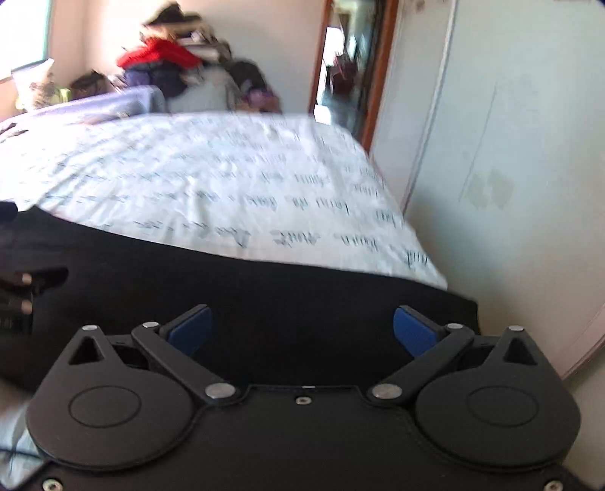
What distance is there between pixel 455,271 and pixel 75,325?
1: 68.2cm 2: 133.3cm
1
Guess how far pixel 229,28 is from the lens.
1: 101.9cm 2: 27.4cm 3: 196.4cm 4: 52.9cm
3
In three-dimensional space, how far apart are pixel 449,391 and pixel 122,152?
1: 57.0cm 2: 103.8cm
1
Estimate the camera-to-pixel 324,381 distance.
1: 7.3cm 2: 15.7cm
2
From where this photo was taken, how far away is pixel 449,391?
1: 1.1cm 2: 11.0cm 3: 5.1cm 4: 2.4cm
3
